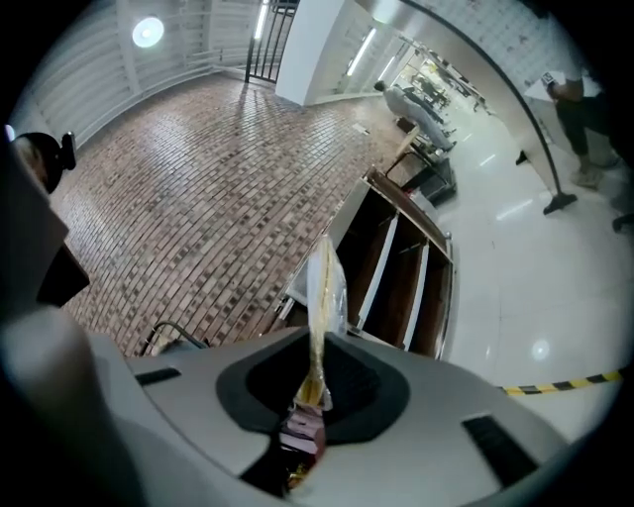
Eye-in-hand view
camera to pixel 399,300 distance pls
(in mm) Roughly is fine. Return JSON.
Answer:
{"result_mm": 802}
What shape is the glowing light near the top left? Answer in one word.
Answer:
Round
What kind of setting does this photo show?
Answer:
It shows a large indoor space with people working in the background.
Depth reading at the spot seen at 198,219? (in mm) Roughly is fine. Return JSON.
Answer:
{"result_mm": 902}
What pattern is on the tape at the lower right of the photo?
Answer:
It has alternating yellow and black stripes.
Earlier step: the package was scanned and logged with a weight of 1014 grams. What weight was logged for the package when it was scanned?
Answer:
The logged weight was 1014 grams.
